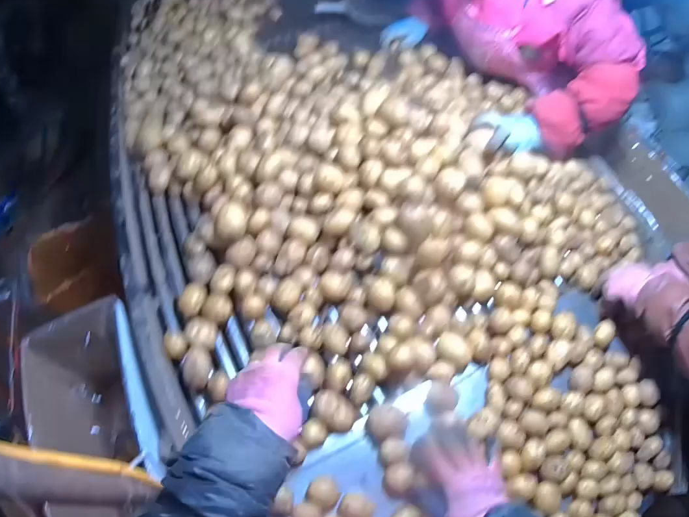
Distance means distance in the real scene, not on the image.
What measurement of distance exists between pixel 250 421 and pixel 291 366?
85 mm

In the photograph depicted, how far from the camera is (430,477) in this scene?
461 millimetres

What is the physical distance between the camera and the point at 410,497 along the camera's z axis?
18.44 inches

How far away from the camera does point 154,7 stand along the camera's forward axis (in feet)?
3.673

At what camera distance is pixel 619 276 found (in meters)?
0.585

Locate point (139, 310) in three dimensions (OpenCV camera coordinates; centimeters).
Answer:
(-31.6, 7.5, 54.7)

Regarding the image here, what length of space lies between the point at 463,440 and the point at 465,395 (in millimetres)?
102

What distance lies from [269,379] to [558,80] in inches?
31.71

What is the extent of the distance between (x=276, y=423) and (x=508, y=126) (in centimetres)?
64.1

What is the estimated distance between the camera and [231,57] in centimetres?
84.5

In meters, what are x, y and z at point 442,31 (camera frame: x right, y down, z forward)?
(0.216, -0.565, 0.856)

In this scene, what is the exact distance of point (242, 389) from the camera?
404 millimetres

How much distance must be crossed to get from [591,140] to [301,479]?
109.7cm

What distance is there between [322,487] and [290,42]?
1.073m

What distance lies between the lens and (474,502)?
0.414m

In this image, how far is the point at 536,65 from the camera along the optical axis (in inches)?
28.57

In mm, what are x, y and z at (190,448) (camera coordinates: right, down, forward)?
(-156, 177, 333)

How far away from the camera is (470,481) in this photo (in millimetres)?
435
